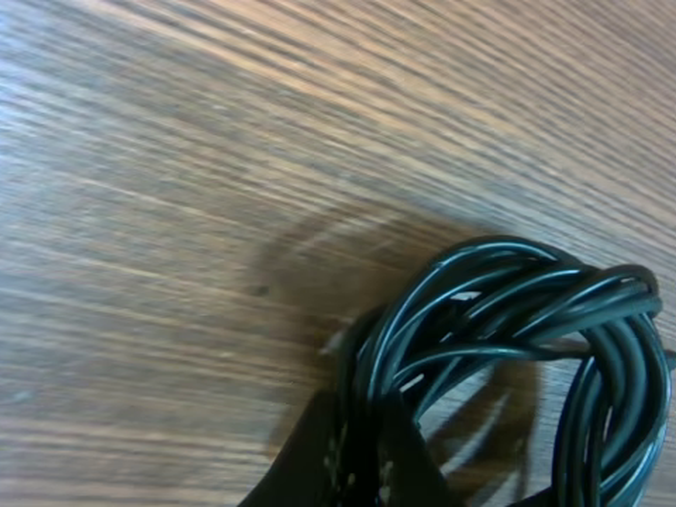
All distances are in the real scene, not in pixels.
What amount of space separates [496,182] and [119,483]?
11.4 centimetres

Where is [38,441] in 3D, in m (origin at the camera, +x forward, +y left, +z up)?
(0.092, 0.059, -0.037)

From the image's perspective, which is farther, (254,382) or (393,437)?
(254,382)

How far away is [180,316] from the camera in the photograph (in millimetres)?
99

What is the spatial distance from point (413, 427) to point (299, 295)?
42mm

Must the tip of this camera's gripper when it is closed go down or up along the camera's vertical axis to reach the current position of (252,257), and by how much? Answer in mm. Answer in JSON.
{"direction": "up", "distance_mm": 33}

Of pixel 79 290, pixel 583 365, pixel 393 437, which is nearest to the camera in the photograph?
pixel 393 437

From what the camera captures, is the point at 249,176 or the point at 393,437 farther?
the point at 249,176

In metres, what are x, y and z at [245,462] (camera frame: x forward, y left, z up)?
(0.107, 0.021, -0.049)

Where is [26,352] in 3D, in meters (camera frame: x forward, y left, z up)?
(0.090, 0.060, -0.019)

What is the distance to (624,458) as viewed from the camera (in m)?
0.109

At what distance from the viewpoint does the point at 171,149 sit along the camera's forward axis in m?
0.095

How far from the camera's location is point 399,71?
109 millimetres

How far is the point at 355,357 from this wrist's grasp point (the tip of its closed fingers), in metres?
0.014

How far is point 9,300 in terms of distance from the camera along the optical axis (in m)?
0.088

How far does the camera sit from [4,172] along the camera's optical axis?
86 millimetres

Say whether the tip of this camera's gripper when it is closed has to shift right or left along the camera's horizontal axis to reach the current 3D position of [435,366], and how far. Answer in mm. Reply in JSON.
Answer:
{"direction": "right", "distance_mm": 19}

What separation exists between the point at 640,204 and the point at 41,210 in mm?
161

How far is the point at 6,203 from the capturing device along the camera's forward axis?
0.087m

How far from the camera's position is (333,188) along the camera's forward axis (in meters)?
0.107

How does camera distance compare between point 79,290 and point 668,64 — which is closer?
point 79,290

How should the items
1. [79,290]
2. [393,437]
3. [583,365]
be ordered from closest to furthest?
1. [393,437]
2. [79,290]
3. [583,365]

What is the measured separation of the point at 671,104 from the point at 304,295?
132 mm

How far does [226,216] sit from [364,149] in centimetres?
3.5

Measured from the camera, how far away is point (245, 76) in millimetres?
98

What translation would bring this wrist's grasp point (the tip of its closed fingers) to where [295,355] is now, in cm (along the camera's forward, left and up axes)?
(1.3, 1.4, 1.0)

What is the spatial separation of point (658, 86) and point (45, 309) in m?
0.175
